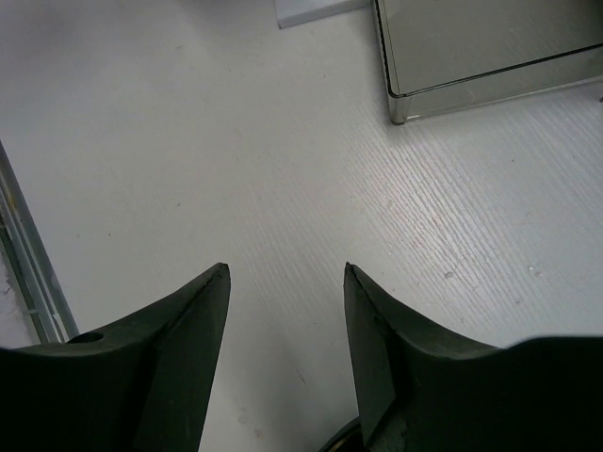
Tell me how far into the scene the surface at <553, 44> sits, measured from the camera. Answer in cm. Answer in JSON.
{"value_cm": 25.9}
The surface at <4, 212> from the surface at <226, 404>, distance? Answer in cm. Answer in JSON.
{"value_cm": 27.9}
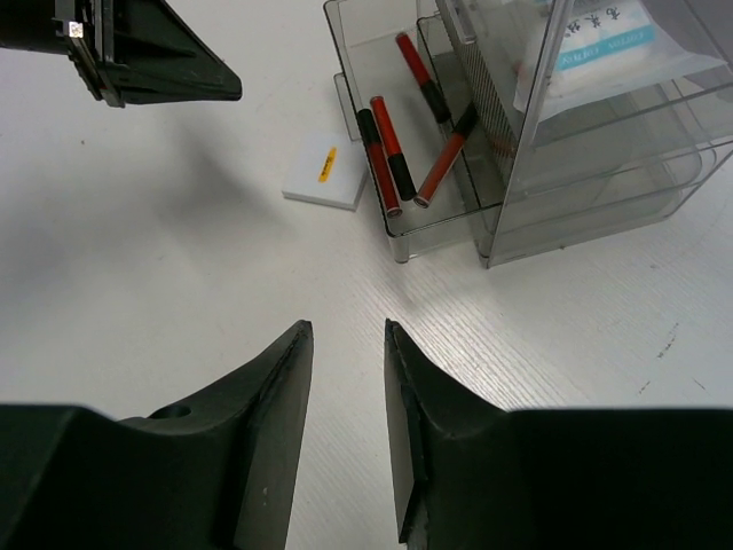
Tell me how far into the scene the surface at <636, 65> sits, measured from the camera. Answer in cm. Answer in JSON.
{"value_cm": 27.0}
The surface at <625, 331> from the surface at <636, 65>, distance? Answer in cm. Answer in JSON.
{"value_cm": 19.5}
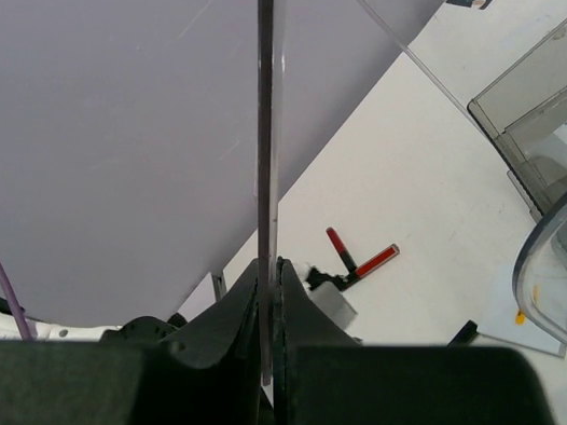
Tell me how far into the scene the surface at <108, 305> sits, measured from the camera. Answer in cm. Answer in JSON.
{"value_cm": 91.3}
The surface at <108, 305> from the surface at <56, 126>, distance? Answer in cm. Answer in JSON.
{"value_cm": 40.2}
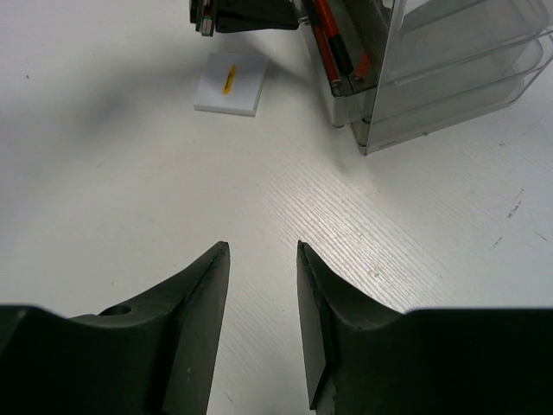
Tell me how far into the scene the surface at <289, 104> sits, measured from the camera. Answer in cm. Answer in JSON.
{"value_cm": 38.9}
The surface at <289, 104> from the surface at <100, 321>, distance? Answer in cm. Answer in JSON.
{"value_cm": 35.9}
